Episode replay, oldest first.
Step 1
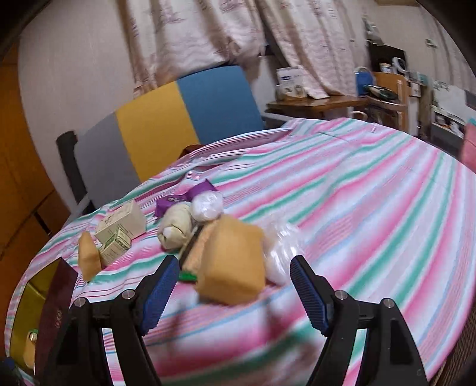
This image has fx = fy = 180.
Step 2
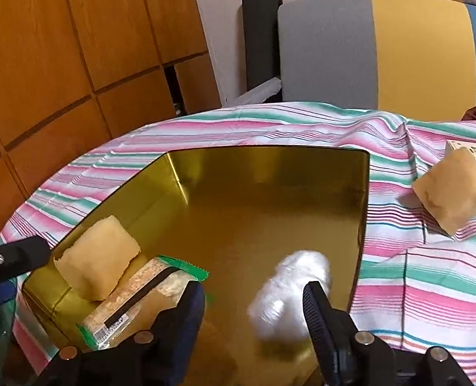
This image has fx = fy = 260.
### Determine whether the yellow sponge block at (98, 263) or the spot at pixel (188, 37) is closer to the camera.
It's the yellow sponge block at (98, 263).

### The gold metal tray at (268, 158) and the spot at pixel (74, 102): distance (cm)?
Estimated: 79.1 cm.

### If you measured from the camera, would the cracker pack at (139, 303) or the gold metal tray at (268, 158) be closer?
That would be the cracker pack.

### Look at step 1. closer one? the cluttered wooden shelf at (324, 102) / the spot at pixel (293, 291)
I'd say the spot at pixel (293, 291).

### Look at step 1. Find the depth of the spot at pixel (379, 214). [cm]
The depth is 19.3 cm.

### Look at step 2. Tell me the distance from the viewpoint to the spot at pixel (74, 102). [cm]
I'd estimate 74.1 cm.

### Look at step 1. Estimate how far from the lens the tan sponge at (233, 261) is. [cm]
Approximately 15.1 cm.

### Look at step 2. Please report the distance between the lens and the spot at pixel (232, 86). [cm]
The camera is 141.7 cm from the spot at pixel (232, 86).

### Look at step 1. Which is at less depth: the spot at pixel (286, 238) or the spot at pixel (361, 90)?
The spot at pixel (286, 238) is the nearer one.

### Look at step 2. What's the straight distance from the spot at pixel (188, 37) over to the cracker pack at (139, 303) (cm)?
My estimate is 135.2 cm.

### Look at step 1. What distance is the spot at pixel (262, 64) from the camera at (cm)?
About 102.1 cm from the camera.

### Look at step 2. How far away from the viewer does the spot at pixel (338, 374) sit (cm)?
Depth: 5.9 cm.

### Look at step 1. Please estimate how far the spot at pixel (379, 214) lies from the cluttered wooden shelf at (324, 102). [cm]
I'd say 90.1 cm.

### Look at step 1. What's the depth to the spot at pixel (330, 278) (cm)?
About 15.5 cm from the camera.

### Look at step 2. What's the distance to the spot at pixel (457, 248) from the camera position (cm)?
Somewhere near 15.4 cm.

